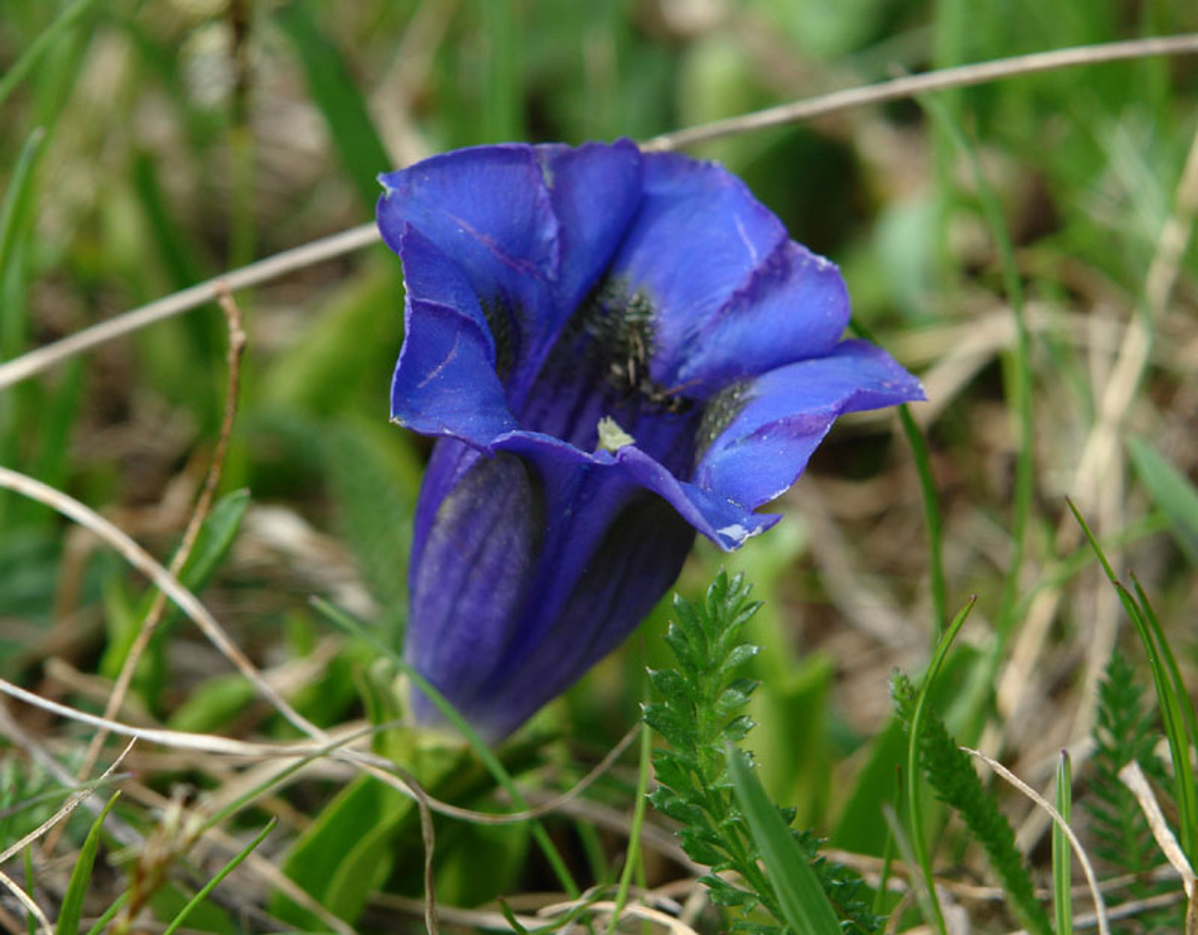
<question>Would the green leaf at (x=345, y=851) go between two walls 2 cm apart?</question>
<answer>Yes</answer>
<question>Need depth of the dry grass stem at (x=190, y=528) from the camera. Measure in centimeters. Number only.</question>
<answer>18.7</answer>
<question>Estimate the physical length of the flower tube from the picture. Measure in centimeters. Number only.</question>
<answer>4.9</answer>
